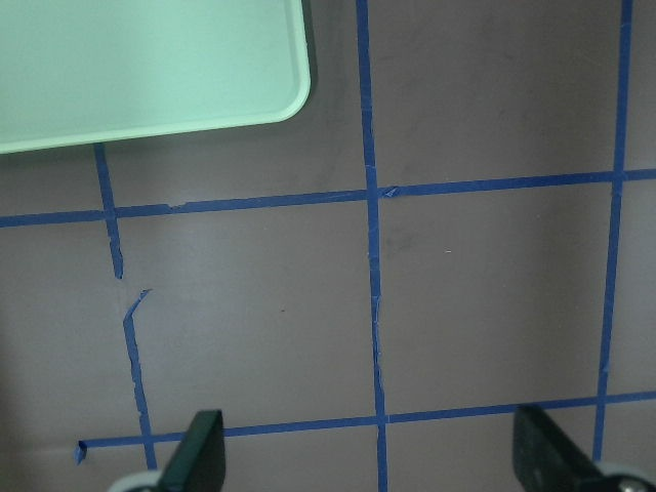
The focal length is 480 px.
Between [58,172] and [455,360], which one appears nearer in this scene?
[58,172]

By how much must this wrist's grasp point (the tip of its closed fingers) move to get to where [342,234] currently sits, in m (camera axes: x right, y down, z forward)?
(0.000, -0.070, 0.290)

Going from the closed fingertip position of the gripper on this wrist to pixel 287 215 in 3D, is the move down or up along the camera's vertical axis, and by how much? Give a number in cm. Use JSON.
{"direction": "up", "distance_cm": 8.7}

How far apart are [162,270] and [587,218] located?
16.17 inches

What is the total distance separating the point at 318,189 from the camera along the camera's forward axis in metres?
0.440

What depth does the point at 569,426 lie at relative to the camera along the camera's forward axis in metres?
0.514

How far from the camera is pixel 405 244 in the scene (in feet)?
1.498

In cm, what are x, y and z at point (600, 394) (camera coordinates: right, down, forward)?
(28.9, 15.7, 50.6)

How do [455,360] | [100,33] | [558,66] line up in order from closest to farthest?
[100,33] < [558,66] < [455,360]

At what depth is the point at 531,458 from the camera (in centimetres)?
13.2

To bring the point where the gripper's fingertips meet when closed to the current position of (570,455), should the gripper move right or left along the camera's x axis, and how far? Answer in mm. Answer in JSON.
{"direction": "right", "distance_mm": 46}

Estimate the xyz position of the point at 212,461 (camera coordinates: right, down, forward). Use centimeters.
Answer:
(-3.2, 5.9, 13.2)

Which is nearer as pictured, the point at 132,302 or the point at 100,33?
the point at 100,33

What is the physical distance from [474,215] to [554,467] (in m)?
0.355

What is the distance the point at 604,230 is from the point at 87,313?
506 mm

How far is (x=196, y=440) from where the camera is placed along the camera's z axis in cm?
12.6

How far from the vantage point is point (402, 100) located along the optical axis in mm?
425

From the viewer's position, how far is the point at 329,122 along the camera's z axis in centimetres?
42.6

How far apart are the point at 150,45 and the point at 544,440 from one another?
41.2 centimetres

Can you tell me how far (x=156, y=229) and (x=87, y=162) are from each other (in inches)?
3.25

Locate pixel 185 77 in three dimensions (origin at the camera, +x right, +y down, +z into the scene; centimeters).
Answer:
(-12.4, -14.6, 40.9)

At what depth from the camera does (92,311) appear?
1.496 feet

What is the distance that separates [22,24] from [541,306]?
0.537m

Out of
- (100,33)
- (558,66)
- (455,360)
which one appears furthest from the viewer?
(455,360)

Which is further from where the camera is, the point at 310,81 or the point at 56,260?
the point at 56,260

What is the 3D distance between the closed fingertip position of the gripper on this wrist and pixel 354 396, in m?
0.345

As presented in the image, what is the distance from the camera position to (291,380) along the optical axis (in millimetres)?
484
